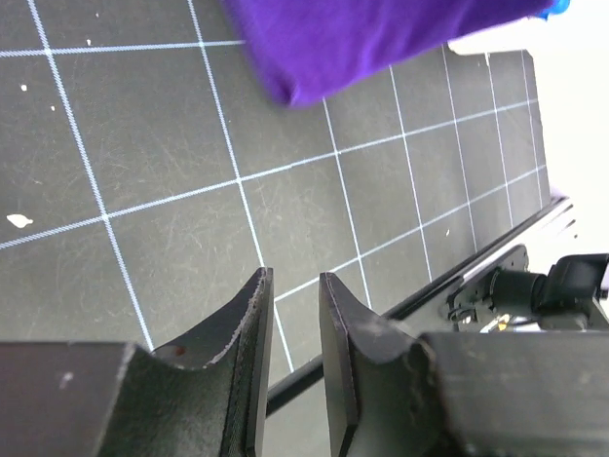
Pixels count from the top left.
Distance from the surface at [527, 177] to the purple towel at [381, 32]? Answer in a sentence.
The direct distance between the purple towel at [381, 32] and the surface at [527, 177] works out to 37.8 cm.
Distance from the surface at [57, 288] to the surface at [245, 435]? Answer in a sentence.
The direct distance between the surface at [245, 435] and the surface at [57, 288] works out to 21.9 cm.
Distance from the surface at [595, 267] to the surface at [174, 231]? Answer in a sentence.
The direct distance between the surface at [174, 231] and the surface at [595, 267] works out to 44.6 cm.
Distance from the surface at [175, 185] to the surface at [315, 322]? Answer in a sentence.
The direct distance between the surface at [315, 322] and the surface at [175, 185] works out to 17.8 cm.
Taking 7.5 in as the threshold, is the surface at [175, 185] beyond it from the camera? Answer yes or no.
yes
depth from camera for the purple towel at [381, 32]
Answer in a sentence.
From the viewpoint of this photo, the purple towel at [381, 32] is 38.2 cm away.
